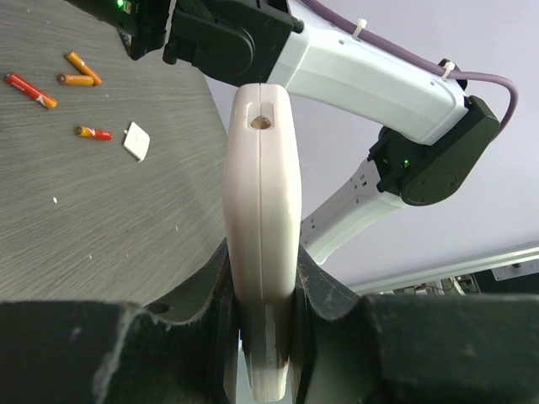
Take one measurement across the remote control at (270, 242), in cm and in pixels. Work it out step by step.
True span ≈ 1.7 cm
Edge pixels: (227, 242), (298, 242)
Apparent span = 298 - 227 = 71 px
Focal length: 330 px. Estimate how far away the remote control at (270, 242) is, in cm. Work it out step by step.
Depth = focal length · true span / apparent span = 330 · 1.7 / 71 = 7.9 cm
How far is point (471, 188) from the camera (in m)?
0.756
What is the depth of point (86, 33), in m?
0.408
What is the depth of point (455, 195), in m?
0.767
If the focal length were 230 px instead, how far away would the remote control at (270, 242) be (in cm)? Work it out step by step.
Depth = focal length · true span / apparent span = 230 · 1.7 / 71 = 5.5 cm
